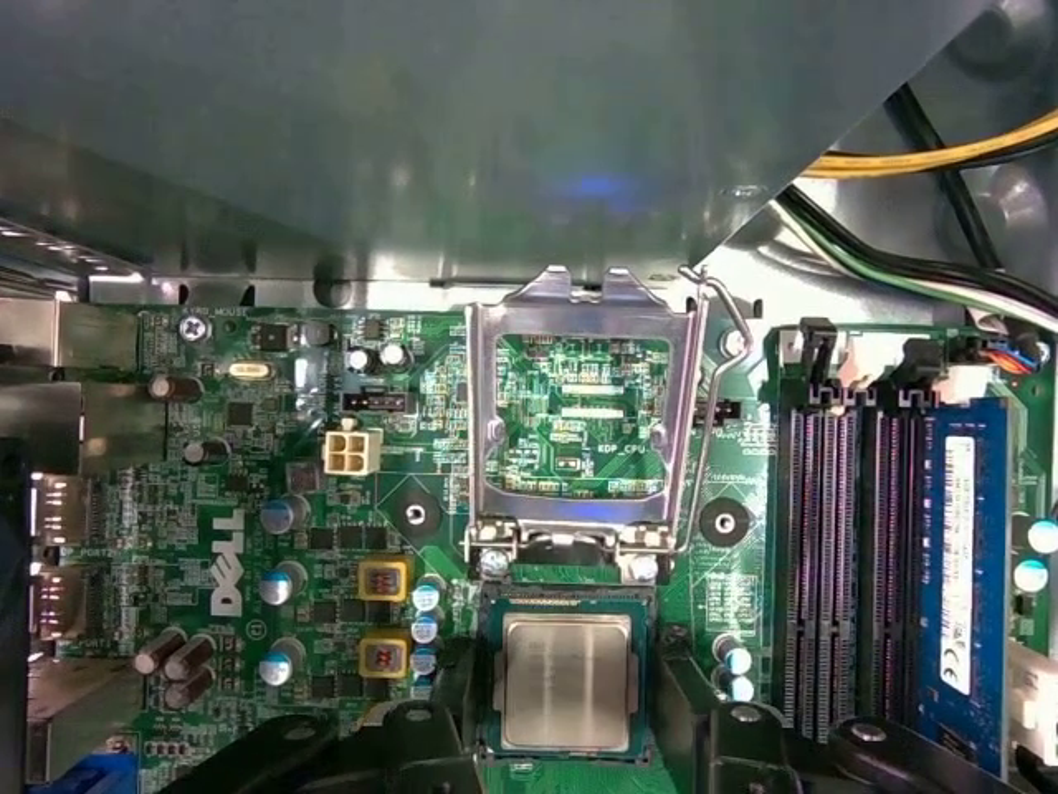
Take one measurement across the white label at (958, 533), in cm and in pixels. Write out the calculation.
Physical size ≈ 5.3 cm
Edge pixels: (955, 688), (961, 437)
Apparent size = √((961 − 955)² + (688 − 437)²) = 251 px
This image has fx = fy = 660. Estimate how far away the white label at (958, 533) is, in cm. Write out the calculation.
Distance from the camera = focal length × physical size ÷ apparent size = 660 × 5.3 ÷ 251 = 13.9 cm
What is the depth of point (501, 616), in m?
0.157
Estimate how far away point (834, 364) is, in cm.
14.9
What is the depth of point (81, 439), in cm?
13.2
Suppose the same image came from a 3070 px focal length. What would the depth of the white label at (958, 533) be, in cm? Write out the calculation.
Distance from the camera = focal length × physical size ÷ apparent size = 3070 × 5.3 ÷ 251 = 64.8 cm
